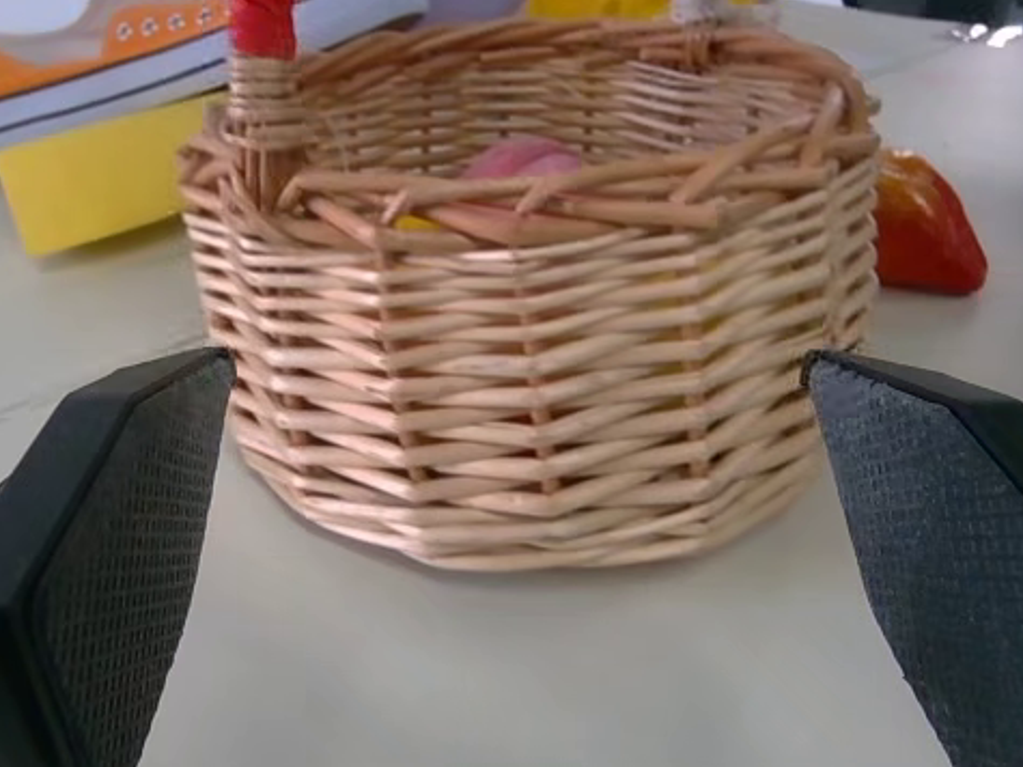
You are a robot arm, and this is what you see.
i wonder if the basket is wider than 9 centimeters
[A] Yes
[B] No
=> A
how far away is the basket from the camera in this shot
[A] 82.3 centimeters
[B] 8.4 centimeters
[C] 38.4 centimeters
[D] 18.0 centimeters
=> D
